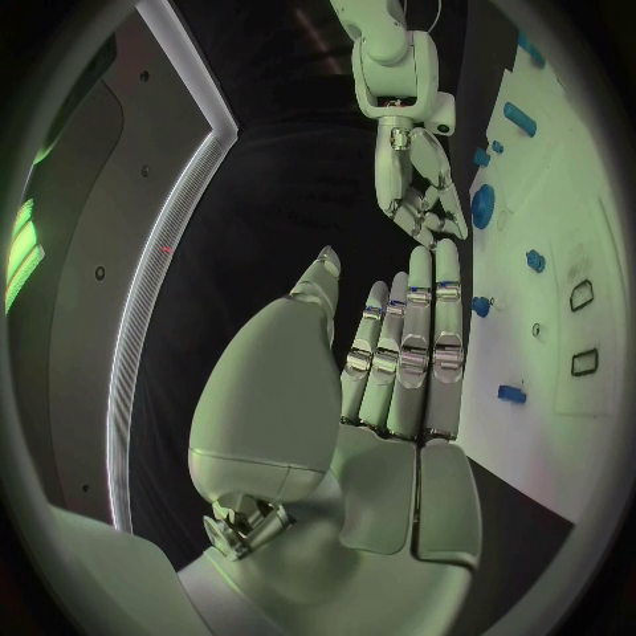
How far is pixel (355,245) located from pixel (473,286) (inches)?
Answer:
18.5
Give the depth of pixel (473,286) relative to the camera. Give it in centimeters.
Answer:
22.9
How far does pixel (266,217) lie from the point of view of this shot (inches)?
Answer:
31.3
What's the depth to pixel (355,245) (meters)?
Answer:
0.646
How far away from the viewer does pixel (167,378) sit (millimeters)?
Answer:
743
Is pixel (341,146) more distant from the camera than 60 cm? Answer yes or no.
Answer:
Yes
